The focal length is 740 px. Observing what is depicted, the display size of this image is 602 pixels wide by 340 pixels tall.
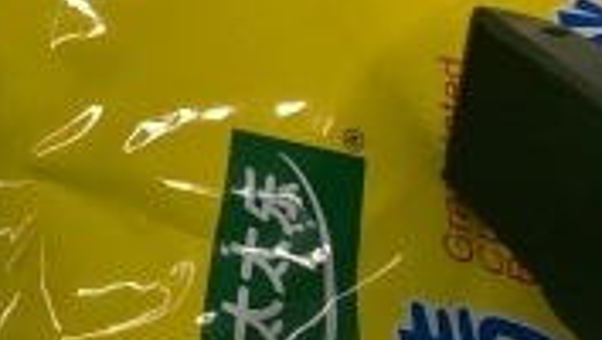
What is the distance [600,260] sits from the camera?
0.243 ft

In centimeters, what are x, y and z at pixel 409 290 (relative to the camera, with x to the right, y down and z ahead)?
(1.3, 1.4, 9.5)

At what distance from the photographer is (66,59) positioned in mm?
82

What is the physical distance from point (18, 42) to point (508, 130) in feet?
0.181

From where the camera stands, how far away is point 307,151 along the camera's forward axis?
0.095 meters

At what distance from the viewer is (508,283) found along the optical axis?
9.6cm

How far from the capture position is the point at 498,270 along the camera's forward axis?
0.096 m

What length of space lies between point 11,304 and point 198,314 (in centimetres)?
2.2

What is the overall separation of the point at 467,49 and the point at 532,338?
0.035 m

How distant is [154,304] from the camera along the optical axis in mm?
85

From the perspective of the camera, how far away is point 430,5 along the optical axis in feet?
0.347

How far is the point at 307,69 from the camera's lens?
0.321 ft

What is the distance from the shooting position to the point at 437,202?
0.319 ft

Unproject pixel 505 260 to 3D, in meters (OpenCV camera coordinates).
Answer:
(0.023, 0.010, 0.095)

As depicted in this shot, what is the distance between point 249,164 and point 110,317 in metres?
0.025

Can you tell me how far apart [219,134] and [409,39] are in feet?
0.103

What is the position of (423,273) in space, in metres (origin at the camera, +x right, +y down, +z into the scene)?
(0.014, 0.012, 0.096)
